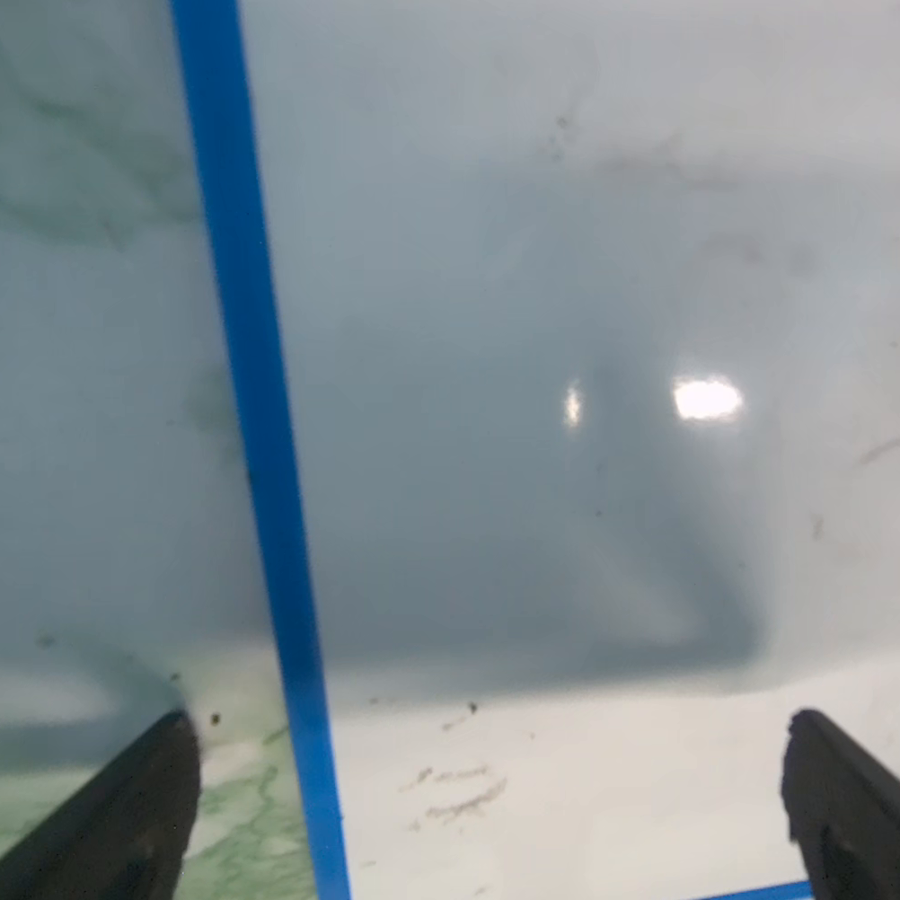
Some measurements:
If this photo were mirrored left to right, would the part of the blue-framed whiteboard near (788, 392) end up on the left half? Answer in JSON. Answer: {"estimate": "yes"}
If this photo were cut into a left photo and a right photo, which one, left or right, would the blue strip near (285, 518) mostly fit into? Answer in JSON. Answer: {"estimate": "left"}
